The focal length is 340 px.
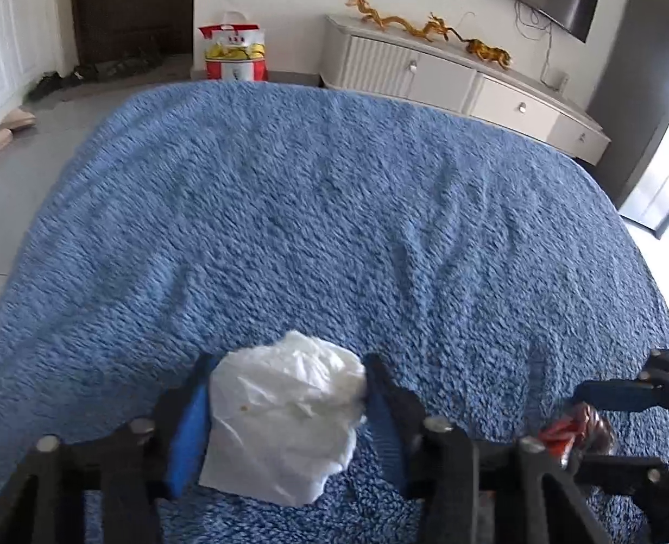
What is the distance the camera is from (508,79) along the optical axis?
1.194 metres

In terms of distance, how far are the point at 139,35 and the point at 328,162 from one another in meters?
2.230

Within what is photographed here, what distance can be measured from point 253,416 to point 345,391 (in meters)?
0.030

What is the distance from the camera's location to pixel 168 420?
2.84 inches

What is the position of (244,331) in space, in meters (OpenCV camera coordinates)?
(-0.038, 0.025, 0.135)

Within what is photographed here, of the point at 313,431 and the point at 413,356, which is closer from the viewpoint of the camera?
the point at 313,431

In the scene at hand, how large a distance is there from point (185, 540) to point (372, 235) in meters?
0.172

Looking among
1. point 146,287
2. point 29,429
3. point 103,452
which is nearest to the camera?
point 103,452

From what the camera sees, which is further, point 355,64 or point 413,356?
point 355,64

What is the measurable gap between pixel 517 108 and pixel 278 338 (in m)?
1.711

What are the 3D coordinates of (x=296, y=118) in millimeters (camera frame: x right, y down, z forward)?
(-28, -128, 255)

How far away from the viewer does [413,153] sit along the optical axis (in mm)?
256

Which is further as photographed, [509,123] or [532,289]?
[509,123]

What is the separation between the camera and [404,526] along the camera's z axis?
9.7cm

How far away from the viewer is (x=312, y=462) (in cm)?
9.3

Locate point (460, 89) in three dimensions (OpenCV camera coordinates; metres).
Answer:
(0.576, -0.786, 1.234)

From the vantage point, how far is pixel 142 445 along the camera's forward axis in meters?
0.061

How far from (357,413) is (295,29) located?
5.140ft

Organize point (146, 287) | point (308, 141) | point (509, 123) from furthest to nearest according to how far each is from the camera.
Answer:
point (509, 123) → point (308, 141) → point (146, 287)

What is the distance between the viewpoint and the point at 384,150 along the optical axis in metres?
0.249

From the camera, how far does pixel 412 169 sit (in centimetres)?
24.3

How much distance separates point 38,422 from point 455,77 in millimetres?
1560

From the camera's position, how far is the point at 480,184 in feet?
0.820
